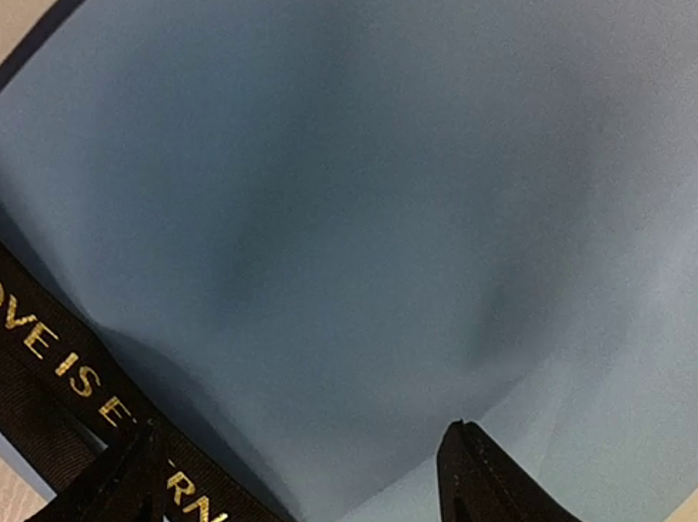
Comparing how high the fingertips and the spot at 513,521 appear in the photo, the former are higher.
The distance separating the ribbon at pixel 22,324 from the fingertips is 8.1 centimeters.
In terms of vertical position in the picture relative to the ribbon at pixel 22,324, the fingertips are further down.
